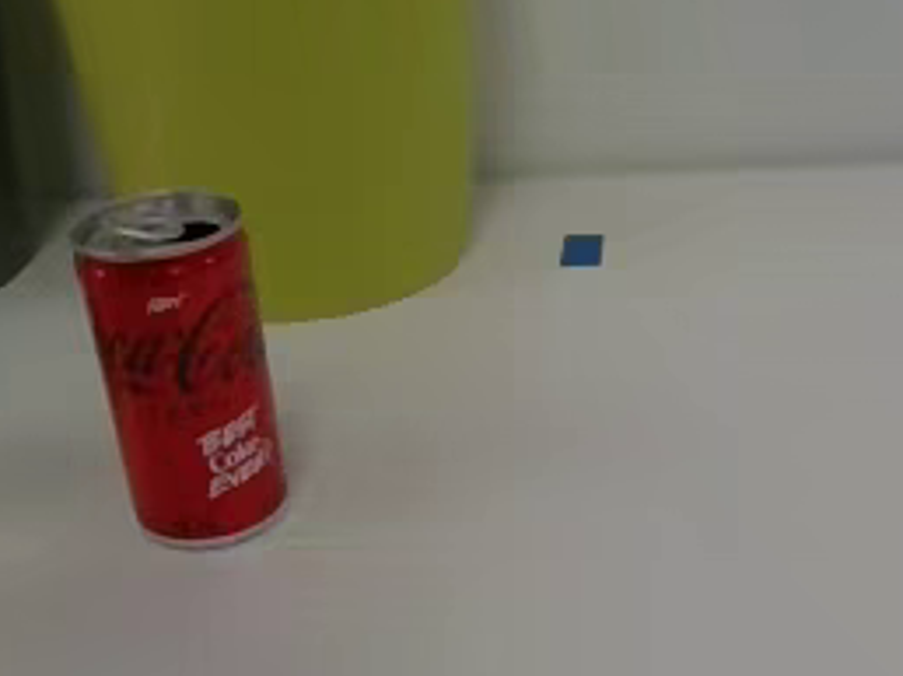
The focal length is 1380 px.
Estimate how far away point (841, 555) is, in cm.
41.9
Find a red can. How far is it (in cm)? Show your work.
Location: (183, 373)
Edges: (149, 198), (218, 545)
Apparent span = sqrt((218 - 149)**2 + (545 - 198)**2) = 354 px
Actual span ~ 11.2 cm
Depth = focal length * actual span / apparent span = 1380 * 11.2 / 354 = 43.7 cm
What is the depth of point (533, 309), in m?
0.58
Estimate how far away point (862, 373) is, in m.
0.51
